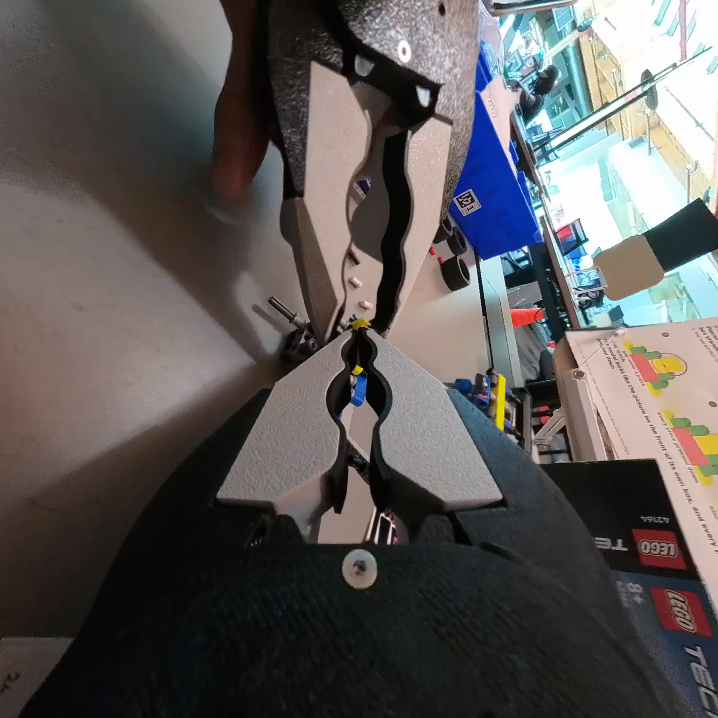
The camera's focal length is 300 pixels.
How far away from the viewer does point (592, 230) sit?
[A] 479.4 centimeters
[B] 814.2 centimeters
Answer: A
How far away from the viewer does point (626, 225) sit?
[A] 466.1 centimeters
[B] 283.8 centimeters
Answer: A
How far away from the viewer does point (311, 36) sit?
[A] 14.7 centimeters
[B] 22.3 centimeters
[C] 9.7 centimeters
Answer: C
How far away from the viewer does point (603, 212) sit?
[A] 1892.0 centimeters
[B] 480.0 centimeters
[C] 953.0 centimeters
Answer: B
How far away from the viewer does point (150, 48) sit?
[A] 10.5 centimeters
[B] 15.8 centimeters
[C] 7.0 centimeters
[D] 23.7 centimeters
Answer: B
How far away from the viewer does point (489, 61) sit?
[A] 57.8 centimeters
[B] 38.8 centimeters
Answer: A
